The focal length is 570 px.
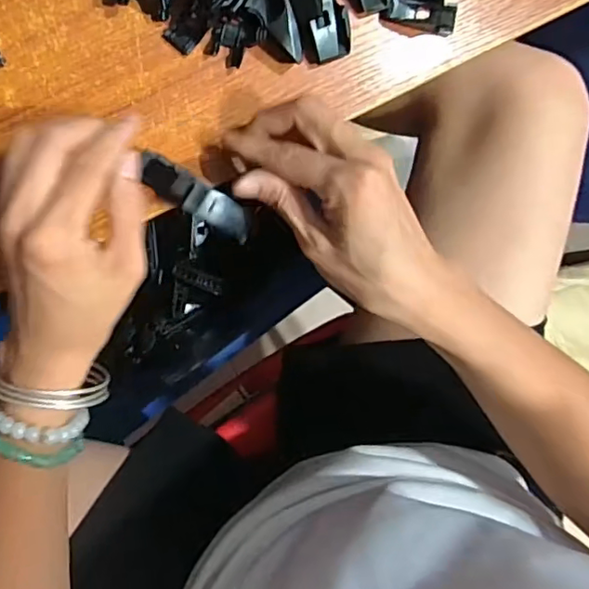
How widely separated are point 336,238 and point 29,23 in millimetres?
205

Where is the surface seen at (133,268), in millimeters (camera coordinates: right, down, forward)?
(-78, -14, 259)

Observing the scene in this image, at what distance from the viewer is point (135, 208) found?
0.257 metres

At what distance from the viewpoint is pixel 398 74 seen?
335 mm

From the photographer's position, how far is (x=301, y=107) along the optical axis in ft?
0.911

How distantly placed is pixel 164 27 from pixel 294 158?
112mm

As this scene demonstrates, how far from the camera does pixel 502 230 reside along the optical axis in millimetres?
446

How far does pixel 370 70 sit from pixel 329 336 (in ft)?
0.885

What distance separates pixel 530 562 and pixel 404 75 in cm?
24.5

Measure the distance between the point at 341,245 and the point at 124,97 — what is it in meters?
0.146

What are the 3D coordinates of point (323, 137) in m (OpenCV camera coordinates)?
(0.011, -0.080, 0.279)

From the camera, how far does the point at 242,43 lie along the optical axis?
30.5 centimetres

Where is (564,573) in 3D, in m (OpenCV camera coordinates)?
(0.100, 0.104, 0.272)

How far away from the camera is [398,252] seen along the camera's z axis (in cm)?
28.5

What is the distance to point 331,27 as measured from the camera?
305 mm

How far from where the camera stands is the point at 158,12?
0.928ft

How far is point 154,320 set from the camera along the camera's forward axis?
2.321ft
